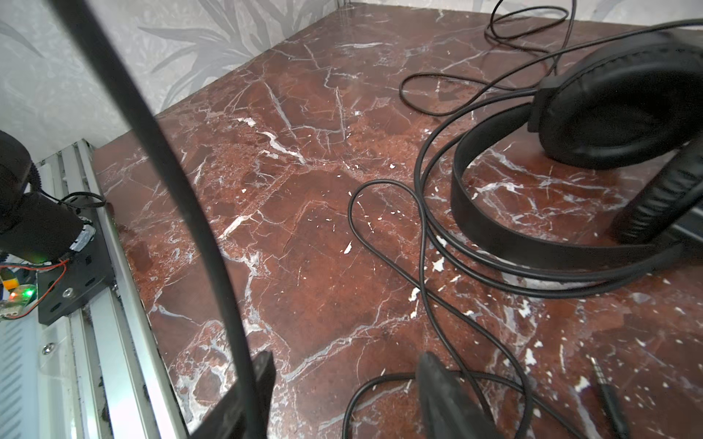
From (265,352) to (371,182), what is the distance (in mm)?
221

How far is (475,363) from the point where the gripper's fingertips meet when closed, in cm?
13.0

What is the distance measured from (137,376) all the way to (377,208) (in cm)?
26.0

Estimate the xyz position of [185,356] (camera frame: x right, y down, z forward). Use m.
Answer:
(-0.136, 0.110, 0.214)

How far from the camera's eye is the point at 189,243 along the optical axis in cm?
28.8

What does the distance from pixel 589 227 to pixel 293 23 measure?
778 mm

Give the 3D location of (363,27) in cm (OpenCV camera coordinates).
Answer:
(4.7, -41.1, 56.0)

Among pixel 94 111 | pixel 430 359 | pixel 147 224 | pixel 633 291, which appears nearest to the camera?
pixel 430 359

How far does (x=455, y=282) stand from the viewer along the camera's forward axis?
0.206 meters

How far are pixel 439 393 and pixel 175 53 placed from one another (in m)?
0.730

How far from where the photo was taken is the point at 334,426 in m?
0.167

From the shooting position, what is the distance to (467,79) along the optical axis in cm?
36.2

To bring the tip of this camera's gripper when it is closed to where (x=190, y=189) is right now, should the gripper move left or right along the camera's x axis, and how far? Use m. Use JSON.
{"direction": "left", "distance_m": 0.027}

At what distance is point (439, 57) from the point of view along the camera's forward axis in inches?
16.47

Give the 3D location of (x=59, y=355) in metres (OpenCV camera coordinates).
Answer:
(-0.268, 0.119, 0.233)

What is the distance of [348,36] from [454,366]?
61.5 centimetres

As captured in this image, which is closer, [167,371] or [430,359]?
[430,359]

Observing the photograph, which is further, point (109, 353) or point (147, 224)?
point (147, 224)

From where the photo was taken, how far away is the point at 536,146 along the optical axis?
0.887ft

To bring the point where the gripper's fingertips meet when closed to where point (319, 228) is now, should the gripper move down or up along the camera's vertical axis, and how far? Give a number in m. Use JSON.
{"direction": "up", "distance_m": 0.043}

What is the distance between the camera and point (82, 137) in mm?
508

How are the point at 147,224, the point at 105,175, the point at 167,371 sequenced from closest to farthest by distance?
1. the point at 167,371
2. the point at 147,224
3. the point at 105,175

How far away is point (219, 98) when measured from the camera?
49.3 centimetres

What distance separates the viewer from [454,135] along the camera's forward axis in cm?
30.5

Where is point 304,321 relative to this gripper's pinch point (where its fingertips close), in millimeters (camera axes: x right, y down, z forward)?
(-31, 29, 117)

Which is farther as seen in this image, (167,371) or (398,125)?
(398,125)

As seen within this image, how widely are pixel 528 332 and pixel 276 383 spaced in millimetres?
188
